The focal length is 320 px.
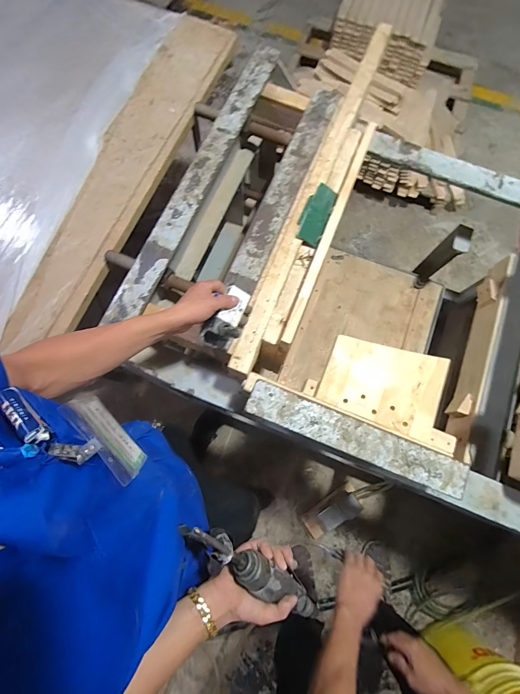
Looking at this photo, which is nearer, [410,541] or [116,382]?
[410,541]

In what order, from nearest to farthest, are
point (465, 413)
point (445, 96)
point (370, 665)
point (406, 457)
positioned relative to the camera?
point (406, 457), point (465, 413), point (370, 665), point (445, 96)

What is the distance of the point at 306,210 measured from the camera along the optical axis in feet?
2.206

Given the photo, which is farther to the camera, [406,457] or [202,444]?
[202,444]

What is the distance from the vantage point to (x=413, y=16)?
1544 millimetres

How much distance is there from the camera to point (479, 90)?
178.3 cm

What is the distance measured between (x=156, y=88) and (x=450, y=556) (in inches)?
72.00

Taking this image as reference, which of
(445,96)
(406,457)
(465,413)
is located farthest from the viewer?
(445,96)

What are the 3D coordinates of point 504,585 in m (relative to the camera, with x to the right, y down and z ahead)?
(0.884, 0.863, 1.157)

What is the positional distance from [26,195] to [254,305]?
0.634 m

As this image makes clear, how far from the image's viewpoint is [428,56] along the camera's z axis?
157.0 cm

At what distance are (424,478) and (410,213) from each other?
148.6 centimetres

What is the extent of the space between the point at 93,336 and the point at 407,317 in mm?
1123

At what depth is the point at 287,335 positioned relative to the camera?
0.592m

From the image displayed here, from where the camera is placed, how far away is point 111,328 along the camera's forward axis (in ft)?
1.563

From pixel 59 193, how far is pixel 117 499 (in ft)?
2.516

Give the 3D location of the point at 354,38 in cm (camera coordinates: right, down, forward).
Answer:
(46.9, -153.3, 159.2)

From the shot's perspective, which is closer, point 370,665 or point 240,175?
point 240,175

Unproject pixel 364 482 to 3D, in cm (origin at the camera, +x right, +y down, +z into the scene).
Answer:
(41.6, 53.9, 127.4)

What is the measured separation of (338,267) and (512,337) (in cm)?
64.6

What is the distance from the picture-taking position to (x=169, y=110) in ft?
2.748

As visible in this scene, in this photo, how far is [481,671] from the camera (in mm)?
932

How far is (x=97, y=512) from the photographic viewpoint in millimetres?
295
